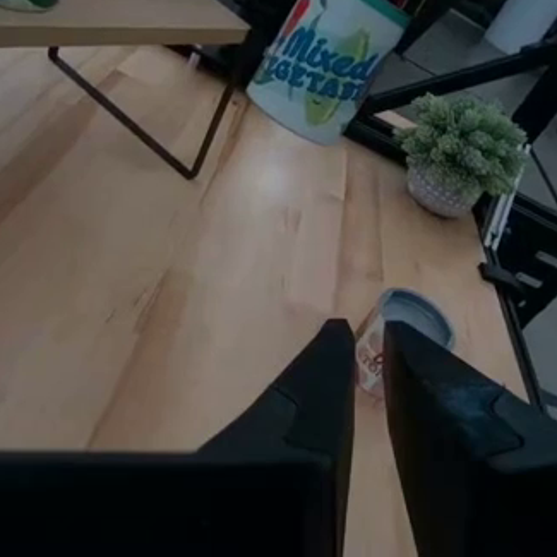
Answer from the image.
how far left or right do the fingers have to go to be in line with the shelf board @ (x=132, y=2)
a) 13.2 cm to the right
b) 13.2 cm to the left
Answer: b
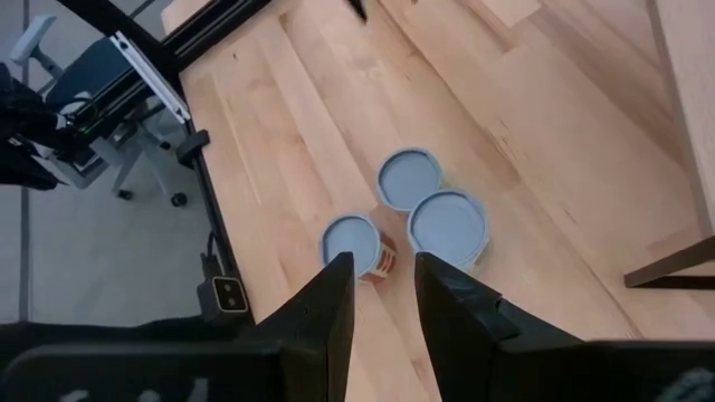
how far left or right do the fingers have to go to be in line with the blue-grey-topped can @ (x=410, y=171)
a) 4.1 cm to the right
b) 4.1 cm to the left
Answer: a
